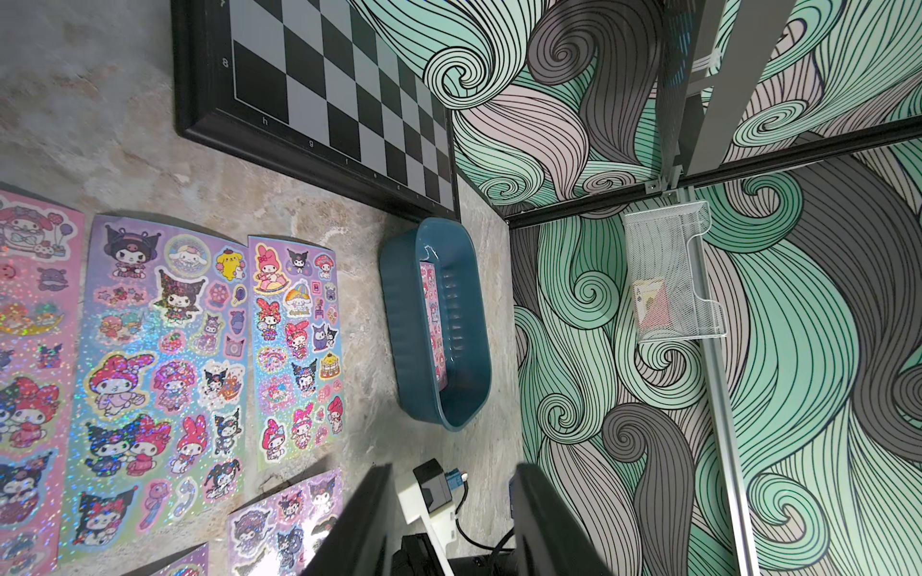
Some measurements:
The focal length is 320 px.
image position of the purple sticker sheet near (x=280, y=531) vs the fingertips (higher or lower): Lower.
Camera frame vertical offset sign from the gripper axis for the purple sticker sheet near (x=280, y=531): Down.
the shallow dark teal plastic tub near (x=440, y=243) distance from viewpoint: 47.5 cm.
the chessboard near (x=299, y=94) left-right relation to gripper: Left.
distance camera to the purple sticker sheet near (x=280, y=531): 25.3 cm.
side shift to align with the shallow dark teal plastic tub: 2.2 cm to the left.
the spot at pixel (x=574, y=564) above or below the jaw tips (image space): Below.
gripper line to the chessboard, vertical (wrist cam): 10.5 cm up.
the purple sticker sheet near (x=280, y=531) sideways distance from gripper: 13.7 cm to the left.
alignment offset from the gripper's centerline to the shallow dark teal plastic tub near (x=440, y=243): 2.2 cm to the left, 6.5 cm down.
